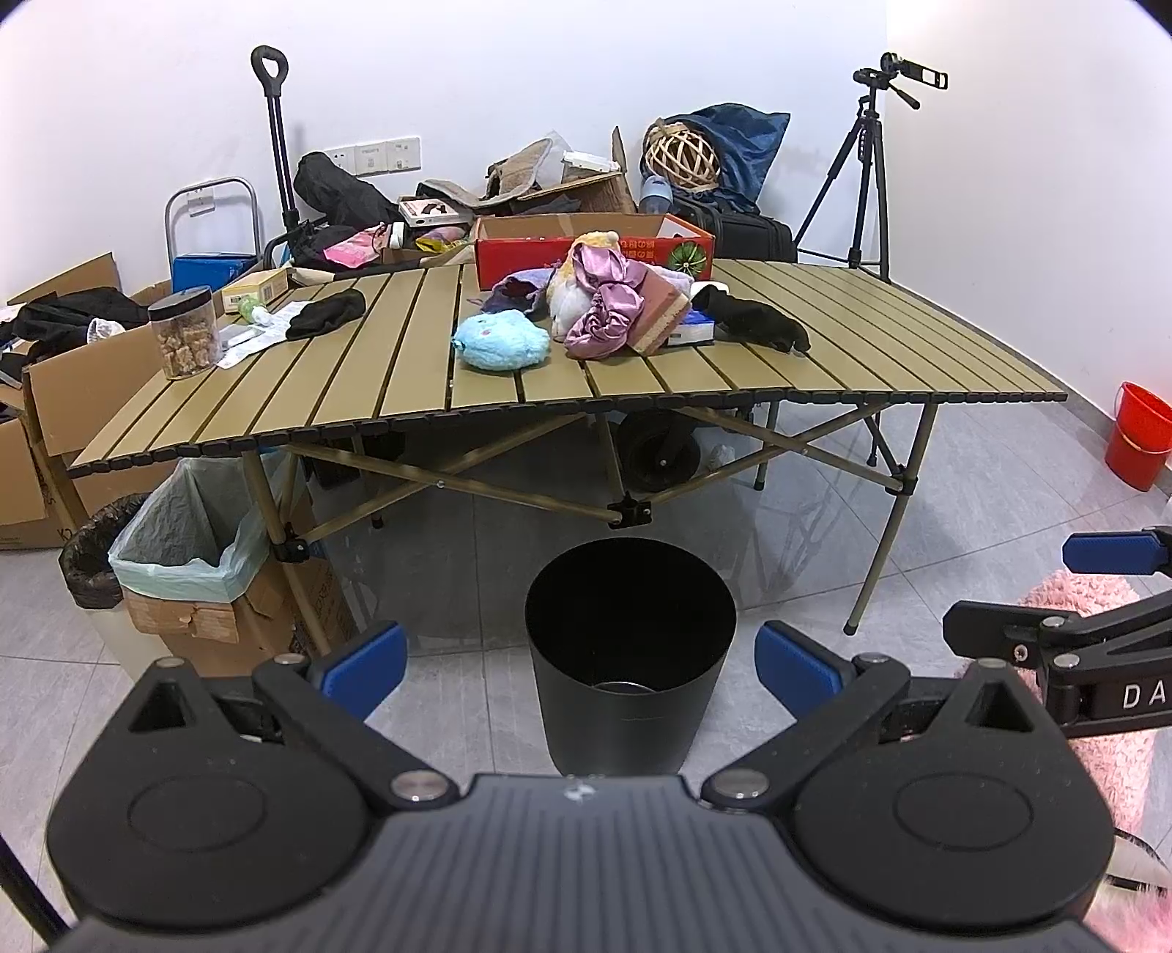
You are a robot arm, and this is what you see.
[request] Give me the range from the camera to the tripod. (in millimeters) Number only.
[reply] 1104
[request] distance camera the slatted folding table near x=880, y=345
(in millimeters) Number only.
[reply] 575
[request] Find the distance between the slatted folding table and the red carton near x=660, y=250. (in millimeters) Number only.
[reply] 320
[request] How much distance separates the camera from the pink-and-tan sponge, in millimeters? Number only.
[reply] 481
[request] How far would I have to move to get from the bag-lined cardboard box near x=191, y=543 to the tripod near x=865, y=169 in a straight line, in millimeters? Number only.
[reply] 1658
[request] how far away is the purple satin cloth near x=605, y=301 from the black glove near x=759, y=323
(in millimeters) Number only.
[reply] 170
